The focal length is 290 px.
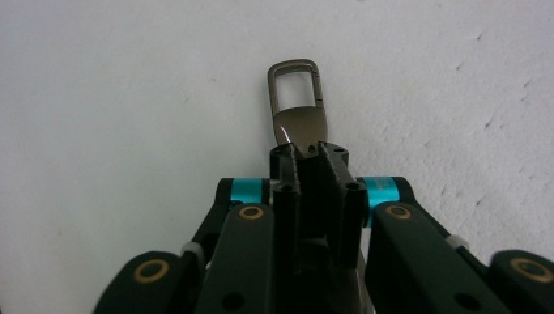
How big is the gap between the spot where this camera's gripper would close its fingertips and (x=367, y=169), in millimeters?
28

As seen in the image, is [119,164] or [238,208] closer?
[238,208]

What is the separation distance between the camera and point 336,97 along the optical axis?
0.398 feet

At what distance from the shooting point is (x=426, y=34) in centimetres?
12.9

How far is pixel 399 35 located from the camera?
0.129 m

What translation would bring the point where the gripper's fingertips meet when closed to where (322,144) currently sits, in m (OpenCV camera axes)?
(0.006, -0.010, -0.019)

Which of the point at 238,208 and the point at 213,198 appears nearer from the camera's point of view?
the point at 238,208

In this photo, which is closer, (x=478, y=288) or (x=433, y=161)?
(x=478, y=288)

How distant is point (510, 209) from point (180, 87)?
0.465 feet

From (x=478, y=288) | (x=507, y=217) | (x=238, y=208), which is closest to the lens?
(x=478, y=288)

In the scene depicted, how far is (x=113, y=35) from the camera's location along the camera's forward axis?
0.436 feet

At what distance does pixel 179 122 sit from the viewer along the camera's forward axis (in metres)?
0.120

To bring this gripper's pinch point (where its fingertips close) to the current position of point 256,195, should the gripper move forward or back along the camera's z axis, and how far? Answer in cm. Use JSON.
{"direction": "back", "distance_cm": 2.9}

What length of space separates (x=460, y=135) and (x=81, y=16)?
0.594 feet

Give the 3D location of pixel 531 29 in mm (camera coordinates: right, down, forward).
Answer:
(115, -57, 128)

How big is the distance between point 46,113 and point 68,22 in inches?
1.85

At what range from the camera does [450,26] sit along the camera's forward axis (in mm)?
129

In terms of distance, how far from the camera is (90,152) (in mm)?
118

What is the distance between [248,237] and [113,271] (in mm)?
76

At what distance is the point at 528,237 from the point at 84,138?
0.180m

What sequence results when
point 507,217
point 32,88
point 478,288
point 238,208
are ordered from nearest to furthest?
point 478,288 → point 238,208 → point 507,217 → point 32,88

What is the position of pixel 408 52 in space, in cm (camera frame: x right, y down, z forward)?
(5.9, -4.6, 12.6)

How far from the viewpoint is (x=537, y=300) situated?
0.155ft

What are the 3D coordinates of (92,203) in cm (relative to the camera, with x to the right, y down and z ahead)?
(-7.4, 1.9, 11.2)

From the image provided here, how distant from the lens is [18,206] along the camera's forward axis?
11.3cm

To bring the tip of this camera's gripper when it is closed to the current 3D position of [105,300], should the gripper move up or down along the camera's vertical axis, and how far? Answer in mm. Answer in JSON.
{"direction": "down", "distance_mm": 18}

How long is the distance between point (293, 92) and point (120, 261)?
0.096 m
